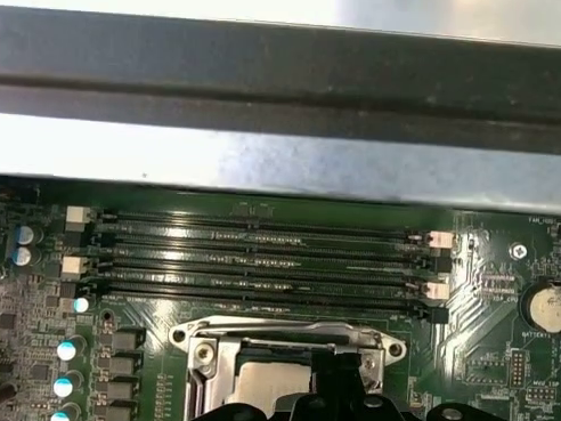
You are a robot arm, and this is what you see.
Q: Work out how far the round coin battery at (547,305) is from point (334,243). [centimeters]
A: 9.5
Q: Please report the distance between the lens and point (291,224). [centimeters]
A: 19.8
